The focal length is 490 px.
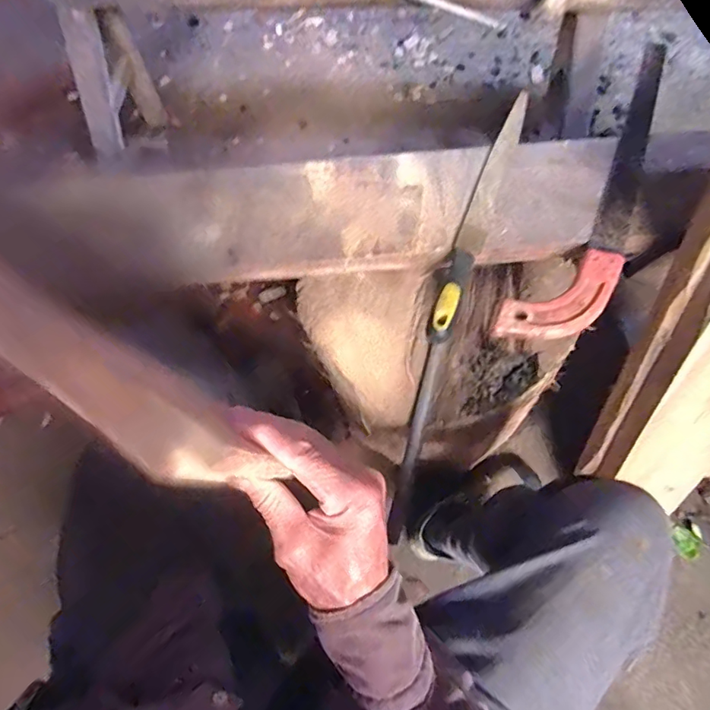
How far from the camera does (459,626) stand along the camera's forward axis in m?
0.428

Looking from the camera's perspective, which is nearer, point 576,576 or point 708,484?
point 576,576

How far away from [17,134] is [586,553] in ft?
5.265

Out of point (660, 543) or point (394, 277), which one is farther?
point (394, 277)

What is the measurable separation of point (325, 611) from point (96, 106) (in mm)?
1026

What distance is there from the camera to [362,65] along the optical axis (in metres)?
1.312

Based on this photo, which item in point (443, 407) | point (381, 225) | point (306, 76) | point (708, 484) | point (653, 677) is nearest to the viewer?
point (381, 225)

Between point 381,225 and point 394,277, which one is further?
point 394,277

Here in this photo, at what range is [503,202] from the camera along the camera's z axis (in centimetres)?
55.5

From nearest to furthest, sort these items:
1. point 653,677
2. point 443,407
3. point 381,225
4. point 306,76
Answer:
point 381,225 → point 443,407 → point 653,677 → point 306,76

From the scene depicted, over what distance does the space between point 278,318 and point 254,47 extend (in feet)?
2.774

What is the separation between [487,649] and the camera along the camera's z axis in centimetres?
40.8

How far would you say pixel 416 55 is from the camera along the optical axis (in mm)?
1325

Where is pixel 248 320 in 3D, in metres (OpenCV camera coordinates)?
(-0.229, -0.075, 1.054)

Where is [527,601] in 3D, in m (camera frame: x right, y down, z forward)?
(0.146, 0.209, 0.414)

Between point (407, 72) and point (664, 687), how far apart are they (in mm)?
1442

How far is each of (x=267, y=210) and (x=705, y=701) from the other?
1.004m

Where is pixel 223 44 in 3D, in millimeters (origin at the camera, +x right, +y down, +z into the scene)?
(-369, -868, 1366)

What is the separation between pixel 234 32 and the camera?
137.4cm

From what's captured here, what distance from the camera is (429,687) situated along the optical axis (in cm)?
30.5

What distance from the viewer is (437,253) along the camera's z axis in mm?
535

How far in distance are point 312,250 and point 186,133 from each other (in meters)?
0.924

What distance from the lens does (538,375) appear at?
0.584 metres
